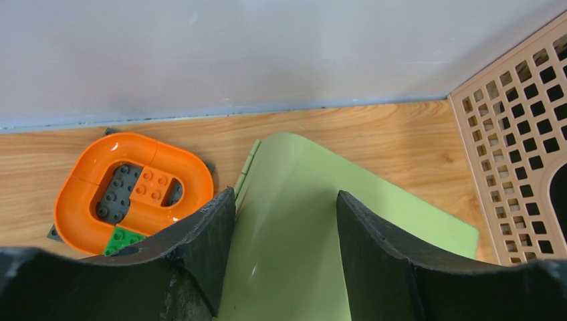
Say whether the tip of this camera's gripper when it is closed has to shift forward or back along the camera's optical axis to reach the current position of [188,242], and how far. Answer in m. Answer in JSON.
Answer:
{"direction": "back", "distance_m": 0.068}

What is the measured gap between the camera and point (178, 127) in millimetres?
347

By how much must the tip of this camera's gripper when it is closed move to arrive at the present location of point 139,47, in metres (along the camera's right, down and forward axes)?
(-0.120, -0.112, 0.083)

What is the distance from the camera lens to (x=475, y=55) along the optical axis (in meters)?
0.323

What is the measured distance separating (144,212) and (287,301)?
0.718 feet

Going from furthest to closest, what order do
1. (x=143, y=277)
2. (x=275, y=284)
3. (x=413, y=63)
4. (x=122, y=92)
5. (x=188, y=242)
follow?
(x=413, y=63)
(x=122, y=92)
(x=275, y=284)
(x=188, y=242)
(x=143, y=277)

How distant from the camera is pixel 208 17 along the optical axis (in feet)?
0.696

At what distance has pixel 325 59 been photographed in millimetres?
290

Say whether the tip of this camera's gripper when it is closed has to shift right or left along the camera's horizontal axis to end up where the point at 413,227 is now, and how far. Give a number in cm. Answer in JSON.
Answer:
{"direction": "right", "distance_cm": 7.1}

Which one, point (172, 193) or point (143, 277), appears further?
point (172, 193)

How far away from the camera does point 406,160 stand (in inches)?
15.22

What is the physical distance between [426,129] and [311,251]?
334mm

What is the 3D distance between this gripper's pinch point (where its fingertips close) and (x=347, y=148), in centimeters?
24.3

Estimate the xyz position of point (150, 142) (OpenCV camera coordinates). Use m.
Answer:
(-0.150, -0.023, 0.311)

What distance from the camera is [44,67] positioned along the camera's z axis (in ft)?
0.785

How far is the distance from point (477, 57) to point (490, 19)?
0.076 metres

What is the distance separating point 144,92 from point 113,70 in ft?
0.143

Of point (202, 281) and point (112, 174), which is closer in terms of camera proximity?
point (202, 281)

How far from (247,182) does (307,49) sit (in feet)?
0.543

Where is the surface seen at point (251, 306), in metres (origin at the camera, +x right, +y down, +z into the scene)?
(-0.016, 0.063, 0.127)

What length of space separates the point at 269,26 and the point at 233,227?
168 mm

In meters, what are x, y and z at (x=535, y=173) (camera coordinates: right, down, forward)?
(0.269, 0.011, 0.312)

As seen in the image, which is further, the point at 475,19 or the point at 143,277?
the point at 475,19

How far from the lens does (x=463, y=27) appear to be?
0.269 metres

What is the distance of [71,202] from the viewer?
283 mm

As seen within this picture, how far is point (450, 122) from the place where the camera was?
1.359 ft

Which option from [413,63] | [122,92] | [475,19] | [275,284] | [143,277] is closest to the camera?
[143,277]
